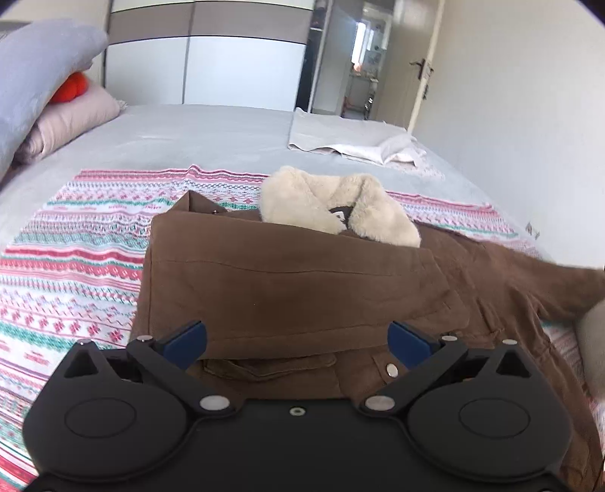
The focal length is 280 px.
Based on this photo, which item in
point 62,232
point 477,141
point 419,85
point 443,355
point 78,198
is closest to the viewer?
point 443,355

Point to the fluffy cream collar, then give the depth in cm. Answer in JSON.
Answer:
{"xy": [332, 204], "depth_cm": 45.7}

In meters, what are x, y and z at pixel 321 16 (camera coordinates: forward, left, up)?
(1.479, -0.180, 1.742)

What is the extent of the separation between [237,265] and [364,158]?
0.634 meters

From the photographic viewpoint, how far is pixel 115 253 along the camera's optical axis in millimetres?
317

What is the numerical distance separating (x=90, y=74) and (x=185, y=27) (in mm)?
779

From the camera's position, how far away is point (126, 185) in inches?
18.67

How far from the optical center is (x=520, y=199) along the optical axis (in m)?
1.128

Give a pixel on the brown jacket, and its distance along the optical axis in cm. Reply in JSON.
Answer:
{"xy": [287, 280], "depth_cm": 31.9}

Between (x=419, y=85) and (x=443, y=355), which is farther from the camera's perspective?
(x=419, y=85)

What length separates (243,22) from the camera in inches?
55.87

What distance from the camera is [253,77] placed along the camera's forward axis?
5.559 ft

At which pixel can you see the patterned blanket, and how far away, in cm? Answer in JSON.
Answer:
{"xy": [68, 242], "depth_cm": 31.5}

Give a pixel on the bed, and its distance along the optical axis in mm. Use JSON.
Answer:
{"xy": [189, 136], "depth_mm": 754}

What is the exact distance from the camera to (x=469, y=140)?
142.0 centimetres

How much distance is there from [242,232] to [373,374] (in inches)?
8.63

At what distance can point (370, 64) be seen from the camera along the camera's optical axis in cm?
304.9

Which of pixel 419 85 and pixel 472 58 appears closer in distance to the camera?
pixel 472 58

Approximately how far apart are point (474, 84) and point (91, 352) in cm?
202.0

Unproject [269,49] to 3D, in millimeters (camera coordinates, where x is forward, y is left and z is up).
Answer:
(1577, 189, 1463)

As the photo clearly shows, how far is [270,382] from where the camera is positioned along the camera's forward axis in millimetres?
218
